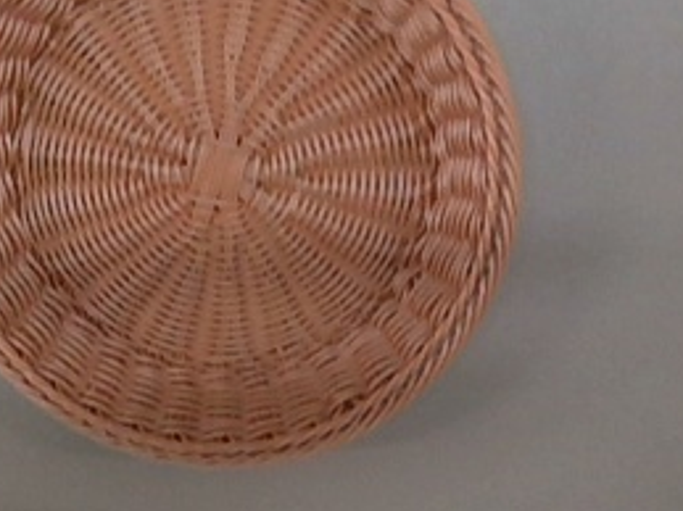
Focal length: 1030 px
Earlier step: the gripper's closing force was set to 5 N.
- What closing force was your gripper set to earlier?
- 5 N
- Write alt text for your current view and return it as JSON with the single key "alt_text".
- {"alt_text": "Top-down view of an empty round wicker basket with a braided rim on a plain grey surface"}
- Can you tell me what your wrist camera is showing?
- I see a round, woven wicker basket with nothing in it, sitting on a plain grey surface and partly cut off by the edges of the view.
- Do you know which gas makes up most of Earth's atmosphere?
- Nitrogen
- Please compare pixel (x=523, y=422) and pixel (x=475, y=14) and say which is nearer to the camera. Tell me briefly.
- Pixel (x=475, y=14) sits closer.
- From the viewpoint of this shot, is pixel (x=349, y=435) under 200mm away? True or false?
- False.
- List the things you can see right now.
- A round wicker basket and a grey surface.
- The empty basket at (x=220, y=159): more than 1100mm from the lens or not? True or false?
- False.
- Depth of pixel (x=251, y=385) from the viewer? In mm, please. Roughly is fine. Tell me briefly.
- Depth: 549mm.
